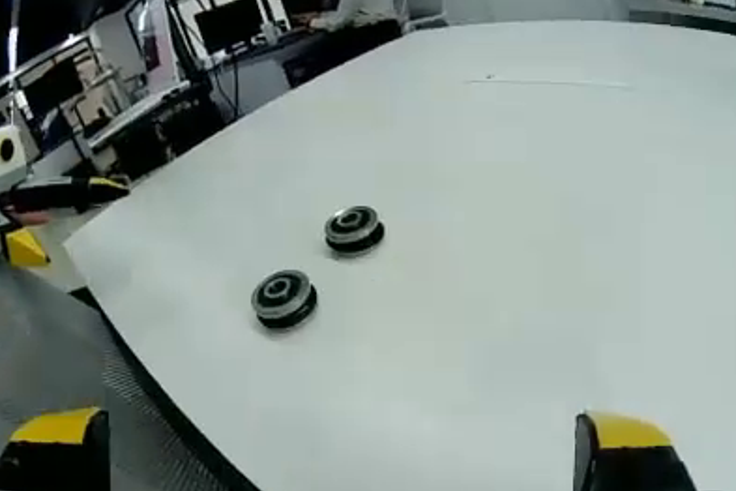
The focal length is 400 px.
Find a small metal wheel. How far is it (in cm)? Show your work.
Location: (283, 297)
Opposite edges: (257, 313), (312, 285)
Size in the image = √((312 - 257)² + (313 - 285)²) = 62 px
True size ≈ 4.0 cm
Depth = focal length · true size / size in the image = 400 · 4.0 / 62 = 25.8 cm
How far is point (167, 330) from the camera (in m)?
0.288
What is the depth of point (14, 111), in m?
4.081
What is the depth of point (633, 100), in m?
0.357
